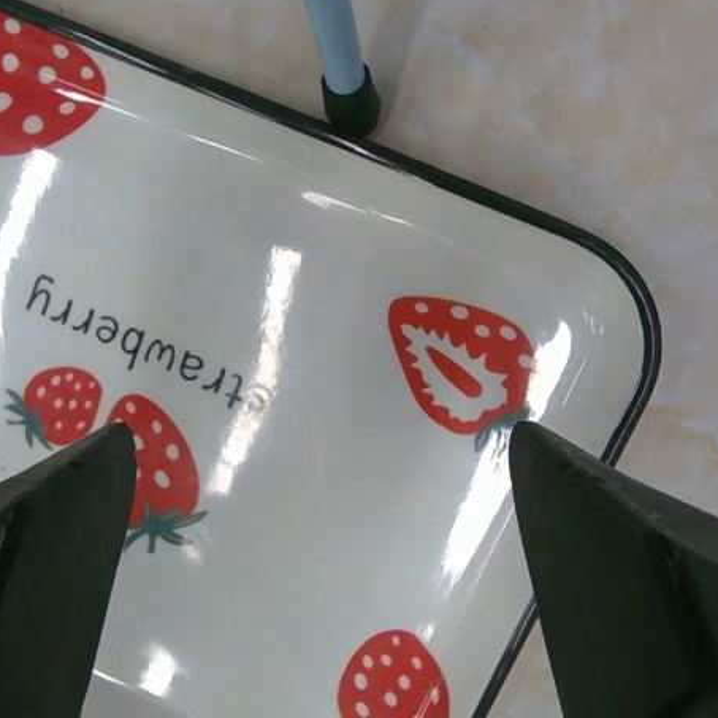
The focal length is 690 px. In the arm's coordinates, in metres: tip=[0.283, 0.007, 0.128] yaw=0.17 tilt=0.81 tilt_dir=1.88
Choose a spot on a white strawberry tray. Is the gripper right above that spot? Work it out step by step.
White strawberry tray: pixel (61, 243)
Spot straight below the gripper: (367, 376)
Error right in the image ≈ -0.124 m
Error up in the image ≈ 0.051 m
Image right, in the arm's axes = (cos(yaw), sin(yaw)) = (cos(0.17), sin(0.17)) = (0.986, 0.169)
Image up, in the arm's axes = (-sin(yaw), cos(yaw)) = (-0.169, 0.986)
Move = error right × image right + error up × image up = -0.124 × (0.986, 0.169) + 0.051 × (-0.169, 0.986) = (-0.131, 0.029) m
New position = tip + move = (0.283, 0.007) + (-0.131, 0.029) = (0.152, 0.036) m
Distance to move = √((-0.131)² + 0.029²) = 0.134 m
Lined up (within 0.02 m)? 0.134 ≥ 0.02, so no
